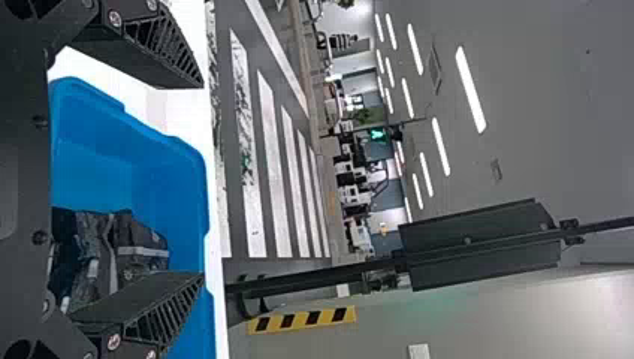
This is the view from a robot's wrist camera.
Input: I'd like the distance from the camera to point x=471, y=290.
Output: The camera is 221.9 cm from point x=471, y=290.
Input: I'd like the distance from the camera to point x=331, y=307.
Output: The camera is 236.5 cm from point x=331, y=307.
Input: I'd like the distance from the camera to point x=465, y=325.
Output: The camera is 210.3 cm from point x=465, y=325.
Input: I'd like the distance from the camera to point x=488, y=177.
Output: The camera is 454.7 cm from point x=488, y=177.
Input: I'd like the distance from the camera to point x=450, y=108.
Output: The camera is 565.0 cm from point x=450, y=108.
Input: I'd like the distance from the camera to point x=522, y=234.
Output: The camera is 151.9 cm from point x=522, y=234.
